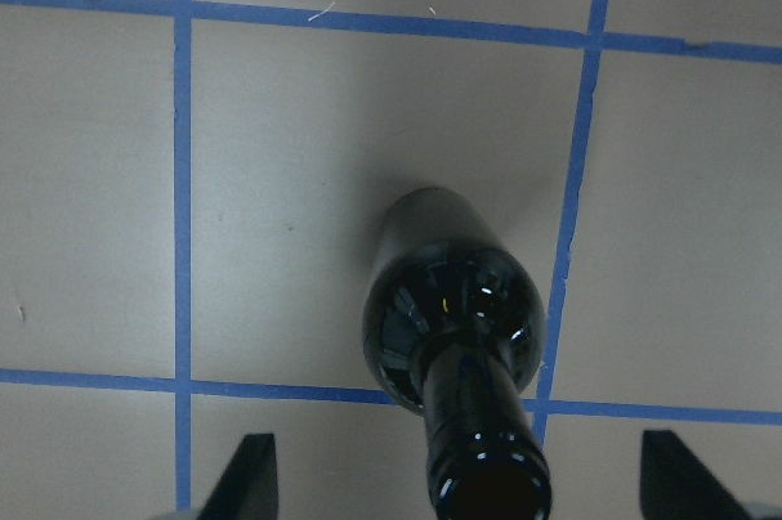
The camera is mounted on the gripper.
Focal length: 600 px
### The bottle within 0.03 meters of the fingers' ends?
No

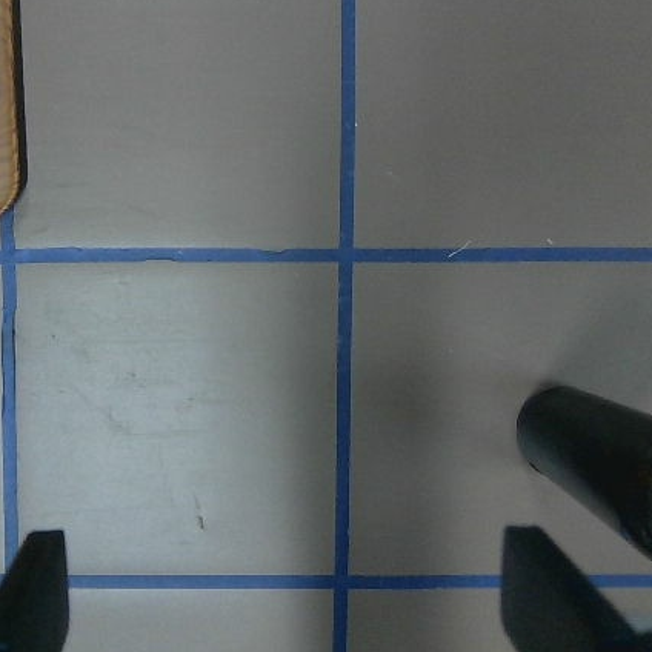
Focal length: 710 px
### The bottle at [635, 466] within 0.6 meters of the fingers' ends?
Yes

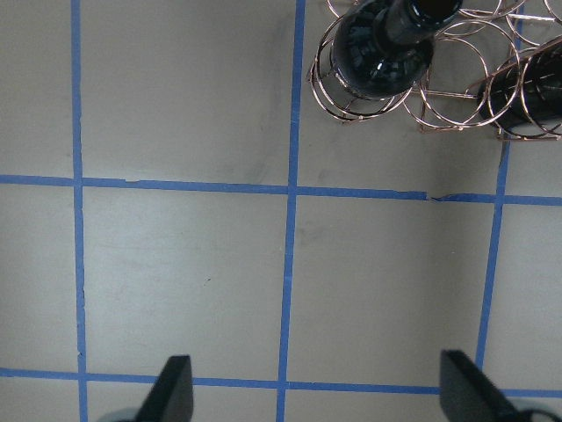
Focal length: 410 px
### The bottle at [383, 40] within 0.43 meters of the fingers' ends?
Yes

